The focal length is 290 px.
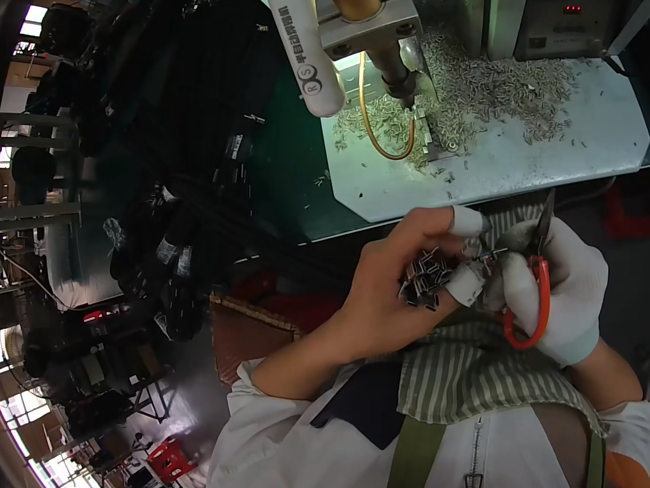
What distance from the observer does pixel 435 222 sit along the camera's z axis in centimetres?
15.6

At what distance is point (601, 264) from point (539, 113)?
0.607 feet

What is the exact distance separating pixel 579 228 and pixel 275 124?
3.760 ft

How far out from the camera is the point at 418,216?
161 millimetres

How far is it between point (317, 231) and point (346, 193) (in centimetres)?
6.2

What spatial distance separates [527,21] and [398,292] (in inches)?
11.12

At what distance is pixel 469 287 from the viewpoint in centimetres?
16.4

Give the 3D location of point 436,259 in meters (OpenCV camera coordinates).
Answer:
(0.073, 0.010, 0.181)

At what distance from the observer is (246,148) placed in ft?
1.212

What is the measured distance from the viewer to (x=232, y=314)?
2.533 ft

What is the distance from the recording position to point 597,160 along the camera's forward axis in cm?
19.1

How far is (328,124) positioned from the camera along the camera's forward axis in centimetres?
32.3

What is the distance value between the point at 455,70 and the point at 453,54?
0.021 metres

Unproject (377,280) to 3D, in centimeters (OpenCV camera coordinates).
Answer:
(3.2, 2.3, 17.7)

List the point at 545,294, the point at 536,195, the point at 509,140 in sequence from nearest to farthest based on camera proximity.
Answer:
1. the point at 545,294
2. the point at 509,140
3. the point at 536,195

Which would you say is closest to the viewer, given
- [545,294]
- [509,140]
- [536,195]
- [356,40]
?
[356,40]

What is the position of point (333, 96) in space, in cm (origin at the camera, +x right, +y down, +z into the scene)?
(0.2, -8.0, 14.5)

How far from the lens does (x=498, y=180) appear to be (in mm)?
245

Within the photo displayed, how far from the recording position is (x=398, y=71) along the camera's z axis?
0.138 metres

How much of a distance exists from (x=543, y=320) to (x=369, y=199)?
0.704 ft

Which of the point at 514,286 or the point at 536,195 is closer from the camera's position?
the point at 514,286
